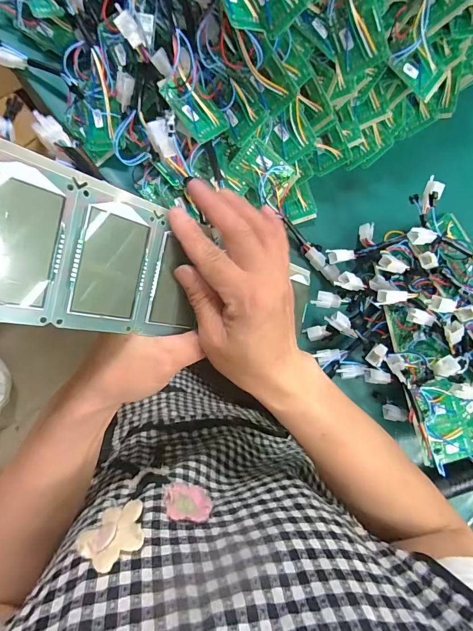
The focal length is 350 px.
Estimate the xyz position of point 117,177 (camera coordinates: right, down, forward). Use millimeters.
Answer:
(-157, -182, 462)

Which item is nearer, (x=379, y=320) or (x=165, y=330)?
(x=165, y=330)

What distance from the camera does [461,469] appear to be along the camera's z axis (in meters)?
0.47

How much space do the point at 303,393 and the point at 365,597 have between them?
0.371ft

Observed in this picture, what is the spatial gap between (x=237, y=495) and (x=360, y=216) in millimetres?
435

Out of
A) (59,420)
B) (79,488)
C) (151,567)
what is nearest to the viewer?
(151,567)

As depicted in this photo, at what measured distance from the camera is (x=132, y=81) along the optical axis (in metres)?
0.41

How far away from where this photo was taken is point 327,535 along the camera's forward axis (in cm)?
22.6

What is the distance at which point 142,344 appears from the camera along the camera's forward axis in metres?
0.22

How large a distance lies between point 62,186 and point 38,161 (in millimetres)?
14

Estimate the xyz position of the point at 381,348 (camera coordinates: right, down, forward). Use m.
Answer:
(0.178, 0.041, 0.430)

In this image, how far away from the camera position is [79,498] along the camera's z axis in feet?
0.85

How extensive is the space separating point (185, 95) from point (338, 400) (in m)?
0.36

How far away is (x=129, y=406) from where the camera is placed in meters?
0.52

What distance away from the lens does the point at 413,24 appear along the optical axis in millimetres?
412

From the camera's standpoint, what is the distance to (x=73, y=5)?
1.356 ft

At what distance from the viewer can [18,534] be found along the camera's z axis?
0.753 ft

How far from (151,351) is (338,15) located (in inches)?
15.67

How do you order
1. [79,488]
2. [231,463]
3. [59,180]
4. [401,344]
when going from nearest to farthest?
1. [59,180]
2. [79,488]
3. [231,463]
4. [401,344]

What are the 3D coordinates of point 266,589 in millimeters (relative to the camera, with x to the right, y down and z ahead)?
(16, 145, 186)

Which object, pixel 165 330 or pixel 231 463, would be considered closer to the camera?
pixel 165 330

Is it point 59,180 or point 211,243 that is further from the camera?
point 211,243

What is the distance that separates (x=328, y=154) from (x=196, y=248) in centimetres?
34.1
